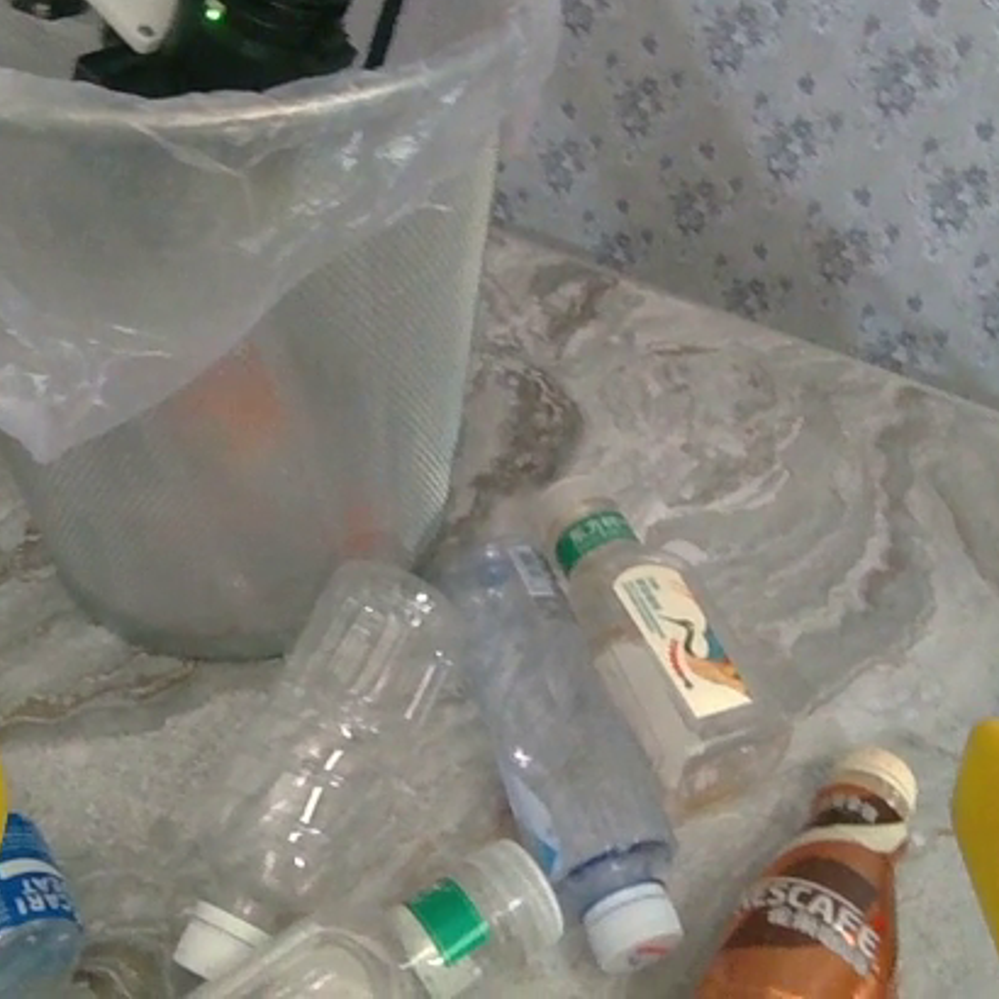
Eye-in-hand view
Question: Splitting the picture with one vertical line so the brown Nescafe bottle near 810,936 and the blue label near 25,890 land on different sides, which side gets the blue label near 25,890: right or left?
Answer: Left

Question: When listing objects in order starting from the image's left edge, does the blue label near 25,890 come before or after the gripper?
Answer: Before

